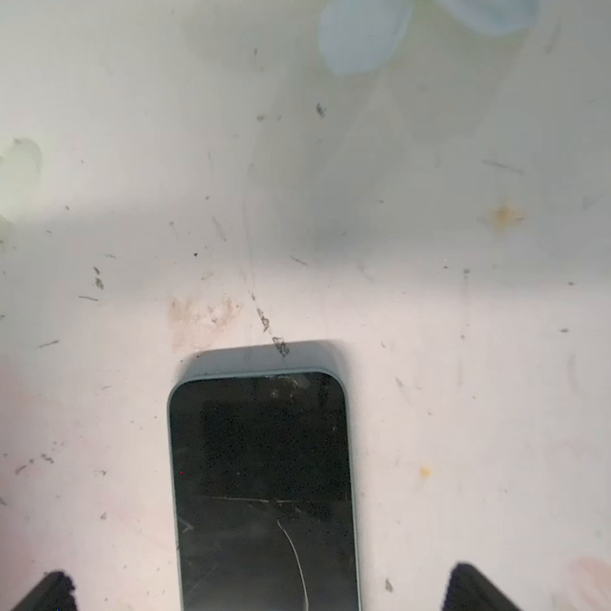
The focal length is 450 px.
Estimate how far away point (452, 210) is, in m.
0.185
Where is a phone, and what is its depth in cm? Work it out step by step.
Position in the image: (262, 470)
Edge pixels: (178, 552), (355, 541)
Size in pixels = √((355 − 178)² + (552 − 541)²) = 177 px
Physical size ≈ 7.0 cm
Depth = focal length × physical size ÷ size in pixels = 450 × 7.0 ÷ 177 = 17.8 cm
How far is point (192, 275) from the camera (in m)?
0.190
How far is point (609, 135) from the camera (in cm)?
18.3
